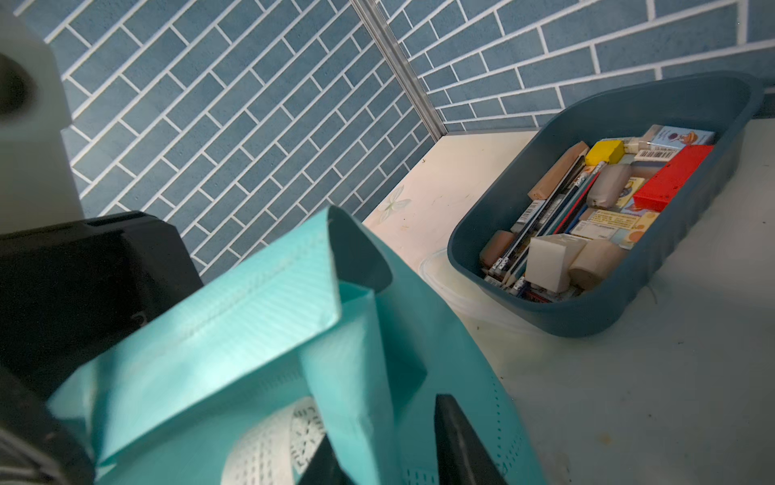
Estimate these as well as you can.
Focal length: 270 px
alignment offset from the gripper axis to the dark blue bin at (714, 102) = Right: 28.3 cm, then up: 9.1 cm.
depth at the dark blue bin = 23.9 cm.
